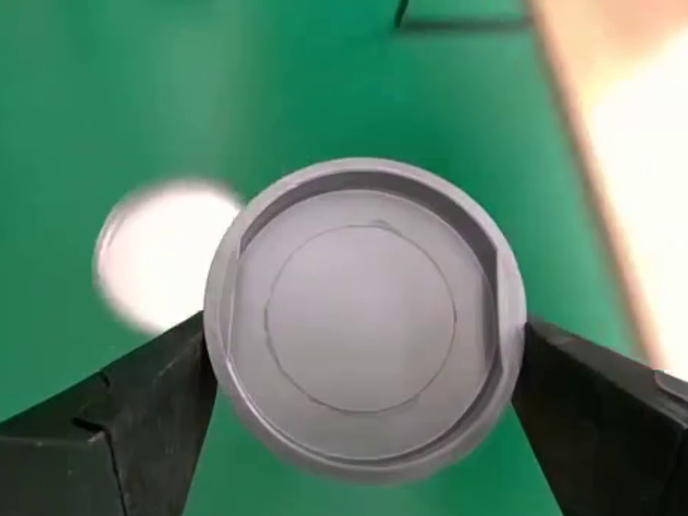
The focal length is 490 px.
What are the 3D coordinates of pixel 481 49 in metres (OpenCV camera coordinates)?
(0.110, -0.168, 0.391)

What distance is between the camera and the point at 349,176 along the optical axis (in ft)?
0.339

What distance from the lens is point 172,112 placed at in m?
0.324

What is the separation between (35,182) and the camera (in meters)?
0.292

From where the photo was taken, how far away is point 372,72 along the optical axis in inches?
14.33

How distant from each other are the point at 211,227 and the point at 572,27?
0.181m

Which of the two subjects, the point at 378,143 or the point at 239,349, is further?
the point at 378,143

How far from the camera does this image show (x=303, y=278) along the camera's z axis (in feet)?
0.324

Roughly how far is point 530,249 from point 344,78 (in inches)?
7.18

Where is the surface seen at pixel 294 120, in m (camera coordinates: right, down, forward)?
(-0.035, -0.097, 0.339)

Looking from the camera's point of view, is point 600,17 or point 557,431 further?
point 600,17

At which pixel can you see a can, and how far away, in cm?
(364, 336), 9.8 cm

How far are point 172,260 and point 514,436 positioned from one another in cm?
22.8

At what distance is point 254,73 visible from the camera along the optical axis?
34.5cm

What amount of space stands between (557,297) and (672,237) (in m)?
0.153

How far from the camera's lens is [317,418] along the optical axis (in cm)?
9.1

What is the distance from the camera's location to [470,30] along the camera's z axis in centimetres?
39.5

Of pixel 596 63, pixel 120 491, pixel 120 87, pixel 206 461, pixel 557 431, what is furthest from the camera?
pixel 120 87
